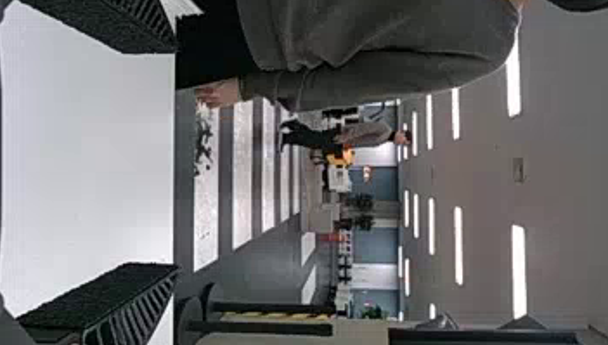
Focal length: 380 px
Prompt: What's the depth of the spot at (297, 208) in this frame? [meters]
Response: I'd say 6.095 m.

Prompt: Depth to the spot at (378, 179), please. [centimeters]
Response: Somewhere near 1068.8 cm.

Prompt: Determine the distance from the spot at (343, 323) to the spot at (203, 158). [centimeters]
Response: Roughly 154.3 cm.

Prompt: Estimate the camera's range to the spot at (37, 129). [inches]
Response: Estimated at 14.8 in.

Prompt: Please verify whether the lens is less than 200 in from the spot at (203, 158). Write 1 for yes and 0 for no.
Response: 1

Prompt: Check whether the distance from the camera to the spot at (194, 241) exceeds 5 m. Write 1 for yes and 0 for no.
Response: 0

